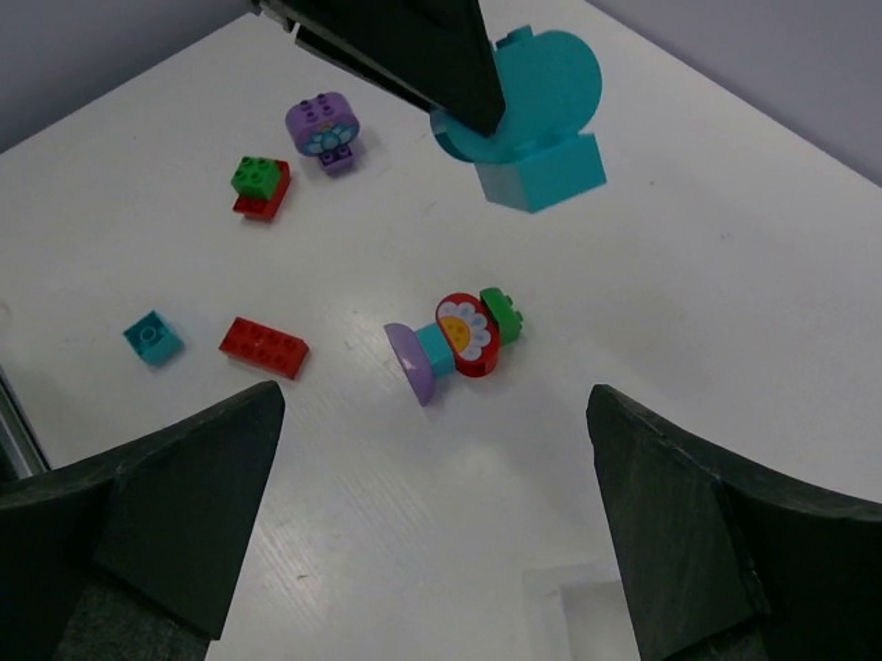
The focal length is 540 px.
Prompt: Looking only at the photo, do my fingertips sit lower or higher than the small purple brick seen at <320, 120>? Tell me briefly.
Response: The fingertips are lower in the photo.

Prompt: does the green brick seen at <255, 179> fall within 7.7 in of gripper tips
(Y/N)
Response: N

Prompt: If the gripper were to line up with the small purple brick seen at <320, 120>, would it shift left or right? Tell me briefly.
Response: Left, judging by the image.

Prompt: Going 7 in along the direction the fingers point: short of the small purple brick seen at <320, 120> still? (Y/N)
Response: Y

